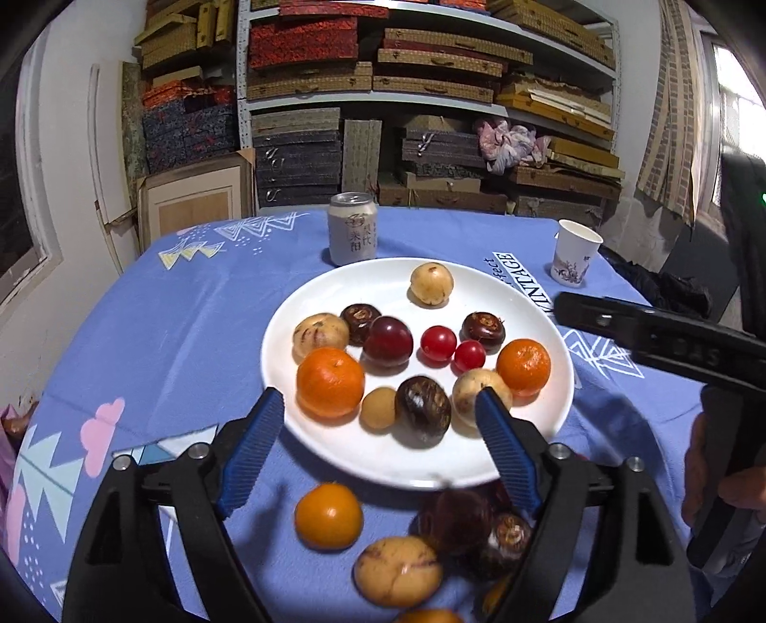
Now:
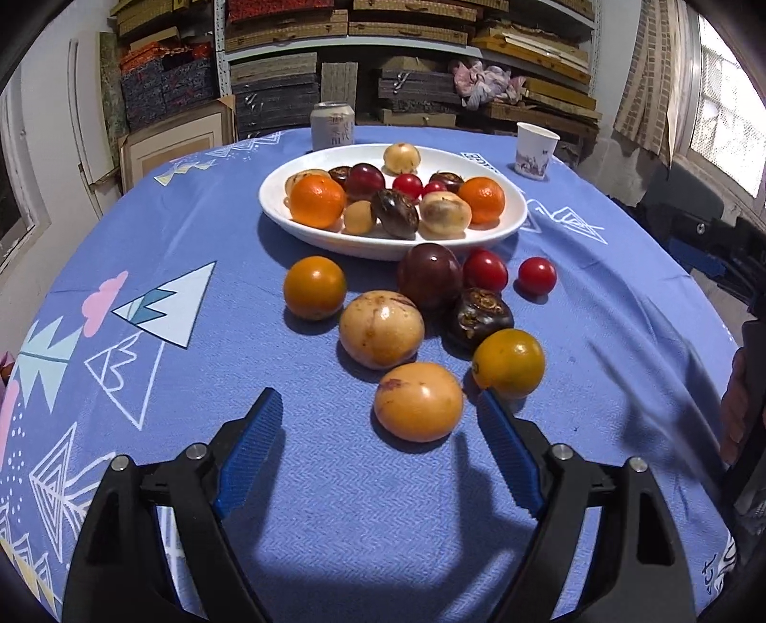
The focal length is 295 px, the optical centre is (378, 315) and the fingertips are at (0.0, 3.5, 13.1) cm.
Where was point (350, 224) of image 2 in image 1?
[369, 416]
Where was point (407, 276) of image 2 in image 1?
[432, 526]
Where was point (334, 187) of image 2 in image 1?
[352, 366]
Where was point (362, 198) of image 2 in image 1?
[384, 370]
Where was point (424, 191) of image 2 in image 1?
[459, 355]
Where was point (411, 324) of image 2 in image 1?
[430, 586]
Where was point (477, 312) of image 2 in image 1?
[500, 552]
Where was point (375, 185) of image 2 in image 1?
[400, 350]
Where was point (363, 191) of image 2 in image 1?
[385, 357]
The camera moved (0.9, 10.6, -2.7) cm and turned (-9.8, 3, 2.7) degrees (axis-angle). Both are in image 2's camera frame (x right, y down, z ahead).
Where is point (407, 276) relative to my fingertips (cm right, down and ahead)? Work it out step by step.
Same point in image 1: (432, 526)
Lens distortion: too large to triangulate
Depth by eye ≈ 16.2 cm
Right of the camera = (x - centre x) × depth / focal length = (407 - 378) × 16.2 / 295 = 1.6 cm
Down from the camera = (y - centre y) × depth / focal length = (276 - 315) × 16.2 / 295 = -2.1 cm
From the fingertips = (right, down, depth) - fingertips = (1.6, -2.1, 16.2) - (0.0, 3.5, 13.1) = (1.6, -5.6, 3.1) cm
Would the fingertips close on that exact spot? no
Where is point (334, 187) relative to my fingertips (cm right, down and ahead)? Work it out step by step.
Same point in image 1: (352, 366)
Lens distortion: too large to triangulate
Depth by eye ≈ 21.6 cm
Right of the camera ≈ -3.4 cm
Down from the camera ≈ -10.2 cm
From the fingertips = (right, down, depth) - fingertips = (-3.4, -10.2, 21.6) - (0.0, 3.5, 13.1) = (-3.4, -13.7, 8.5) cm
Would the fingertips close on that exact spot? no
